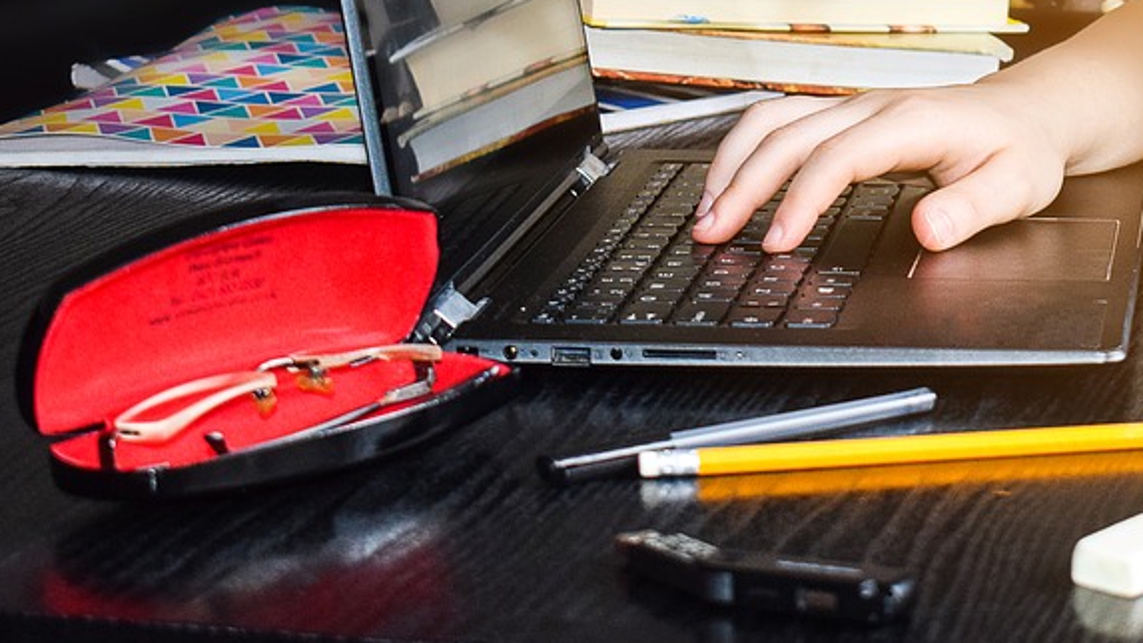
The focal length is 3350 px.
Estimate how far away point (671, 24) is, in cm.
146.7
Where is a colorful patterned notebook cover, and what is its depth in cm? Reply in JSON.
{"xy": [206, 100], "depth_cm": 141.0}
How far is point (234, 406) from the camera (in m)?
1.005
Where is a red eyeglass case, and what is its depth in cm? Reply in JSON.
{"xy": [238, 338], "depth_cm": 102.0}
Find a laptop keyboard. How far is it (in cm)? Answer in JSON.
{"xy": [723, 270], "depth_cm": 114.5}
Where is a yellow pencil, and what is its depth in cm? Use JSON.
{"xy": [944, 448], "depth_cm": 101.1}
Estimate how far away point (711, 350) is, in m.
1.070
